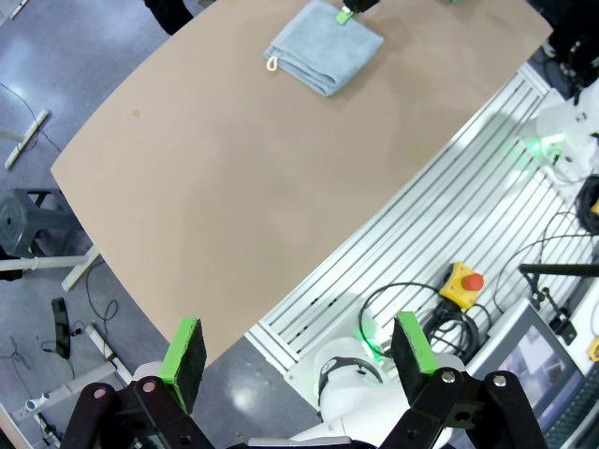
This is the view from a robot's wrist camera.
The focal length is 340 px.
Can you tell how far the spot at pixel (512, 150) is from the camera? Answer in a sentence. The spot at pixel (512, 150) is at a depth of 72.6 centimeters.
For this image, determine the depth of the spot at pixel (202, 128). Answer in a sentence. Looking through the camera, the spot at pixel (202, 128) is about 63.6 centimeters away.
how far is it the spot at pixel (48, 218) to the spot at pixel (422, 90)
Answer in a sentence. The spot at pixel (422, 90) lies at a distance from the spot at pixel (48, 218) of about 162.8 centimeters.
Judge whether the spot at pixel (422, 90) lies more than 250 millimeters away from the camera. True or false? true
